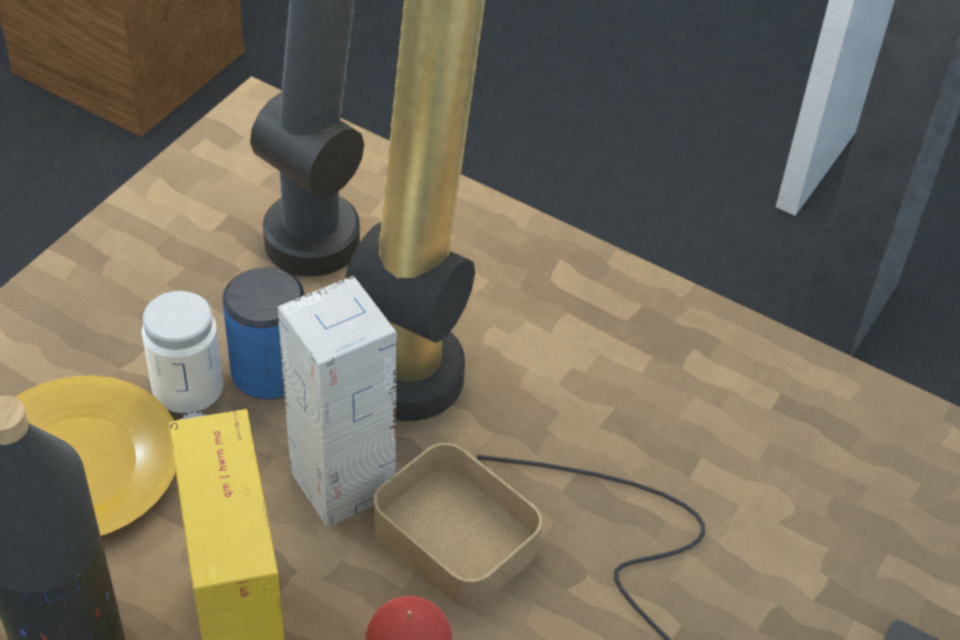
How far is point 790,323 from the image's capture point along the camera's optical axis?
8.268 ft

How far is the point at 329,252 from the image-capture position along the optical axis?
155.2 centimetres

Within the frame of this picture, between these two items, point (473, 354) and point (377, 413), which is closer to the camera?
point (377, 413)

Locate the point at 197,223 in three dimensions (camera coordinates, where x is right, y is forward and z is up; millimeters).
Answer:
(-293, 1617, 100)

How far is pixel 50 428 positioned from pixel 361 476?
0.304 metres

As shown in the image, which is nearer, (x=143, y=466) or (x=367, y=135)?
(x=143, y=466)

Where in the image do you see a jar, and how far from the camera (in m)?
[182,351], 1.384 m

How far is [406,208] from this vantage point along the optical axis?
129.9 cm

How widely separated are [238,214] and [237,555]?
1.981 feet

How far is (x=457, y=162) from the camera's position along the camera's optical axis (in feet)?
4.214

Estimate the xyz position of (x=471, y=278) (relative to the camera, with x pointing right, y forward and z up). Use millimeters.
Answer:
(-8, 1394, 37)

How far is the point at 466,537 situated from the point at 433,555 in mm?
35

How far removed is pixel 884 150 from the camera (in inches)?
84.82

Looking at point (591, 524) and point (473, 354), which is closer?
point (591, 524)

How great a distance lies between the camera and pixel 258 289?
140.9cm

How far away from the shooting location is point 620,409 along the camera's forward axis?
147.7cm

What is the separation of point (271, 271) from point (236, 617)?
1.315 feet

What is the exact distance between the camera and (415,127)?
49.12 inches
